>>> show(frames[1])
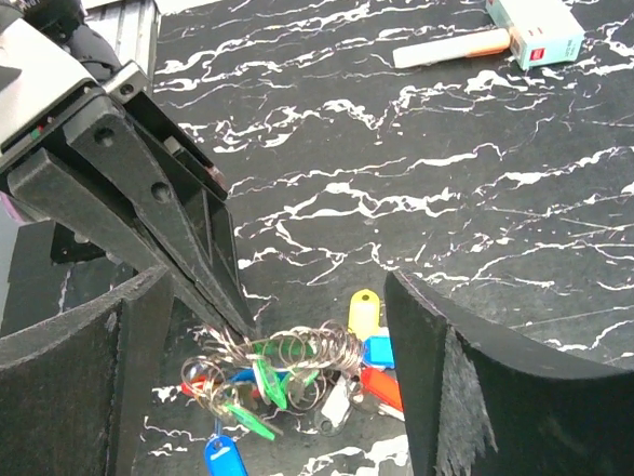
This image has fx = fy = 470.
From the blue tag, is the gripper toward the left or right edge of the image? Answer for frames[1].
Right

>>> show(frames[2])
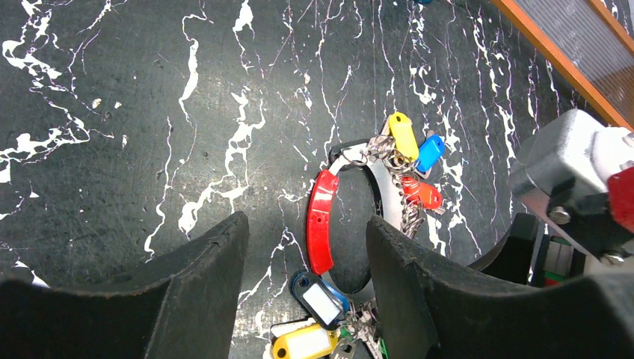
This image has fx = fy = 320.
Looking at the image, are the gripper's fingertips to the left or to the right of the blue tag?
Left

